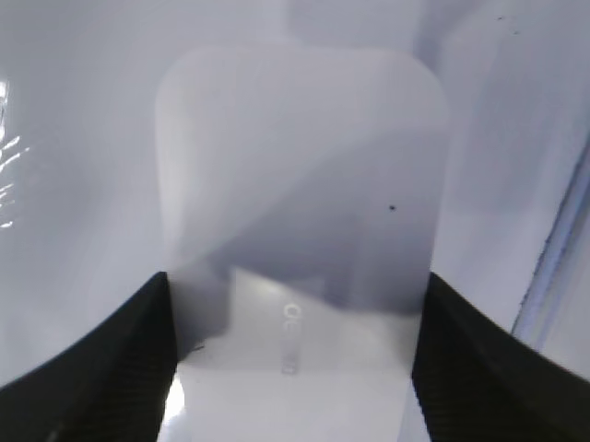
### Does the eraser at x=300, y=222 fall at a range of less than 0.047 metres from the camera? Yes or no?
no

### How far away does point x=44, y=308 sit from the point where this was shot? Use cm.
26.3

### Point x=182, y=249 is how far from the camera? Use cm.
10.8

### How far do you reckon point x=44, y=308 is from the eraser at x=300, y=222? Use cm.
22.3

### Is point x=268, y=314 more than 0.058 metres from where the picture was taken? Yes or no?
yes

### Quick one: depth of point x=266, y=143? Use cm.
10.0

